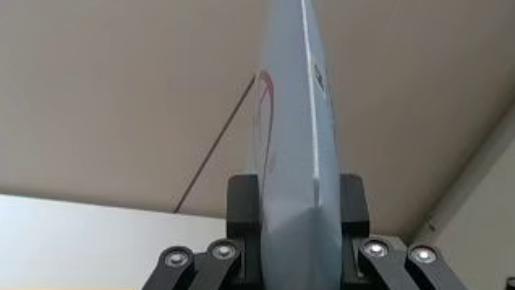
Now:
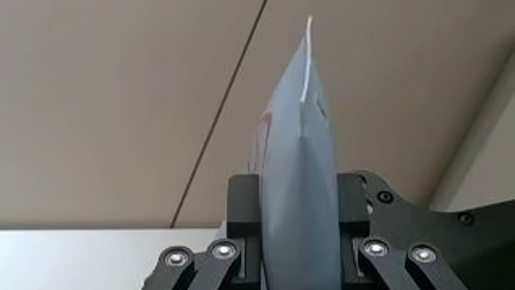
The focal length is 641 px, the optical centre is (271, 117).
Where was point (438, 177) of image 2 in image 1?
[440, 192]
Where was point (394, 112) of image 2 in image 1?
[409, 123]
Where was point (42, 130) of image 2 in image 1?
[64, 100]
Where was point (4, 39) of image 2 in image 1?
[40, 3]
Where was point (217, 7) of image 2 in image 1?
out of view
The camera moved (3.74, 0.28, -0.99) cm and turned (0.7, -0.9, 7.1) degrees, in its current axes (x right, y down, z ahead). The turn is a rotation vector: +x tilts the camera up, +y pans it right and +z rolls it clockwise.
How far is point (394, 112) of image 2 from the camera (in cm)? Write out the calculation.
Same point in image 1: (409, 123)
Lens distortion: small
Without the rotation = (409, 123) rotated by (-0.7, 0.9, -7.1) degrees = (420, 113)
Parallax in x = 420 - 394 = 26 px
Pixels from centre = 420 - 271 = 149 px
Depth = (focal length * move right - pixels from centre * move ahead) / parallax = (641 * 3.74 - 149 * (-0.99)) / 26 = (2397.34 - (-147.51)) / 26 = 2544.85 / 26 = 97.9 cm
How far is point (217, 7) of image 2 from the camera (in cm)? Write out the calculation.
Same point in image 1: out of view, so can't triangulate
Estimated depth ~ 69.5 cm
